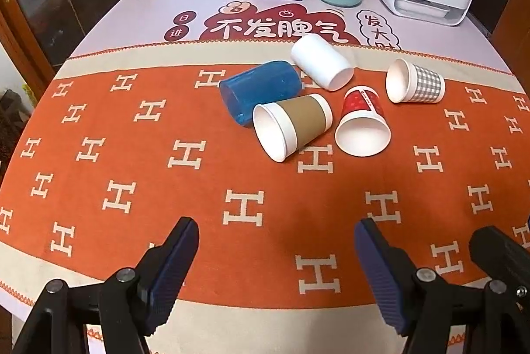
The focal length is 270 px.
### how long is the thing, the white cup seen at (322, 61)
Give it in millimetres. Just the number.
107

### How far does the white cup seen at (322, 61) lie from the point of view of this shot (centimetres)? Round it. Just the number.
40

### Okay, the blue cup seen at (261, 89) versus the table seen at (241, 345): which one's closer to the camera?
table

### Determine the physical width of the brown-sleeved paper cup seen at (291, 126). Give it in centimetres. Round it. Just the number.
6

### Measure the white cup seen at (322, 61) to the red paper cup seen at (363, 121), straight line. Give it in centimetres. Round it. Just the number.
13

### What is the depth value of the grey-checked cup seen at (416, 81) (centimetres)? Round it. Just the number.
37

